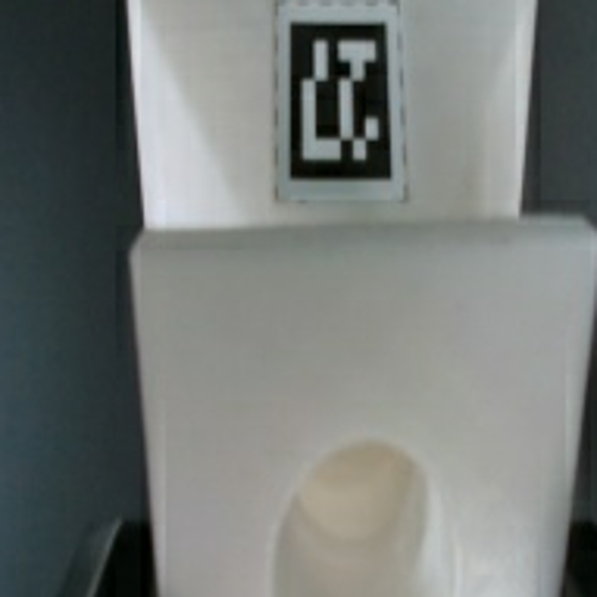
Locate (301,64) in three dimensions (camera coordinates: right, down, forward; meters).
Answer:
(0.001, -0.023, 0.086)

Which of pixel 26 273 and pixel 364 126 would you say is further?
pixel 26 273

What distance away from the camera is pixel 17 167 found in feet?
0.397

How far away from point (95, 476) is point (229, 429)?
97mm

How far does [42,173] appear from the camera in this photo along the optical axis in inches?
4.78

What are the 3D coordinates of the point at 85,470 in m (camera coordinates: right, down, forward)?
(-0.058, 0.026, 0.138)

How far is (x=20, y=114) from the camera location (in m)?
0.118

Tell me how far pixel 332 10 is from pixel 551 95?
6.5cm

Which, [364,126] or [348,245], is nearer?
[348,245]

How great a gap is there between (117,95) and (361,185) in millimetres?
65

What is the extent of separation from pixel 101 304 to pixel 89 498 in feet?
0.109

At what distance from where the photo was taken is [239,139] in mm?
87

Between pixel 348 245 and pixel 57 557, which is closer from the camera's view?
pixel 348 245

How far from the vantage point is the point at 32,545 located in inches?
5.61

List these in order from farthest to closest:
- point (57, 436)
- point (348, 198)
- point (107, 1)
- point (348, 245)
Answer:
1. point (57, 436)
2. point (107, 1)
3. point (348, 198)
4. point (348, 245)

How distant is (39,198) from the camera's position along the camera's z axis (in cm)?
12.3

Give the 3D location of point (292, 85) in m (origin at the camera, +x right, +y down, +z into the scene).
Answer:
(-0.001, -0.021, 0.086)

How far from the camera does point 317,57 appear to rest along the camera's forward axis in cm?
8.6

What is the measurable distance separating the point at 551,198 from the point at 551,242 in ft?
0.269

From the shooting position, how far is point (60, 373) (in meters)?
0.132

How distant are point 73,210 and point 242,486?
0.280ft

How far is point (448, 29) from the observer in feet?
0.288

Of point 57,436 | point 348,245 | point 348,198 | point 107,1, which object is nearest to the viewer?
point 348,245
